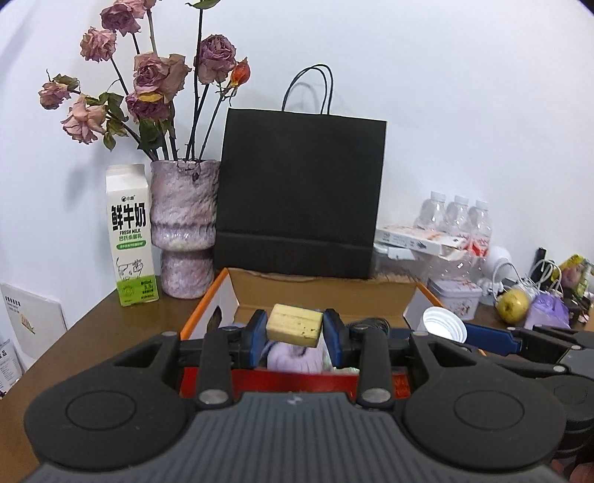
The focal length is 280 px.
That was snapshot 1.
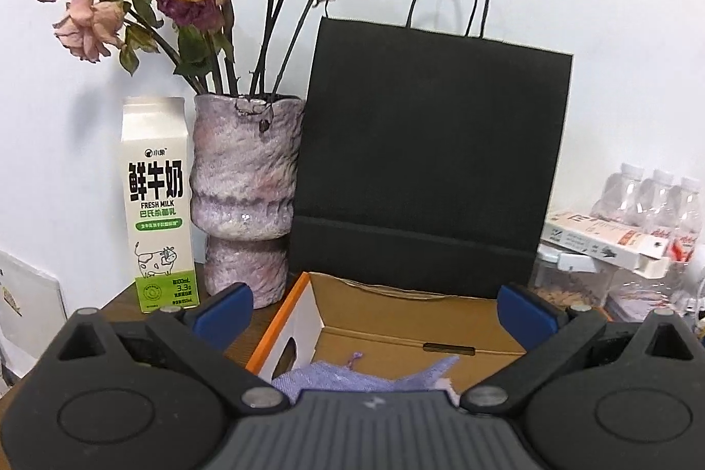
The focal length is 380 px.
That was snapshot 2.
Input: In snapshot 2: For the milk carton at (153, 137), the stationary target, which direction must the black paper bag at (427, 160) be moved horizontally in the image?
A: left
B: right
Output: A: left
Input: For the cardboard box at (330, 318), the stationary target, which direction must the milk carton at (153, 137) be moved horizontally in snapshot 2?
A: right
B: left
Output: A: right
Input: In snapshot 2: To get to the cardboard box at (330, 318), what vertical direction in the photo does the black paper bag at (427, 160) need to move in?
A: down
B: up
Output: A: down
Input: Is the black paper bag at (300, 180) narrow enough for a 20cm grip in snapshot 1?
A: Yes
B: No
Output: B: No
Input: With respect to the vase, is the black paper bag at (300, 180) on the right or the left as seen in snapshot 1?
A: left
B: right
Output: B: right
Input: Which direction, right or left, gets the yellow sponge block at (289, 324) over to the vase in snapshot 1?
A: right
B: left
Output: B: left
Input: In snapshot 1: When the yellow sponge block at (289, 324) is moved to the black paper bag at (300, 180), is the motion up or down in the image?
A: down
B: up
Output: B: up
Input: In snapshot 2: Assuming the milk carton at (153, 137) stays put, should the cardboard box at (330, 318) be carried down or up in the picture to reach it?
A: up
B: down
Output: A: up
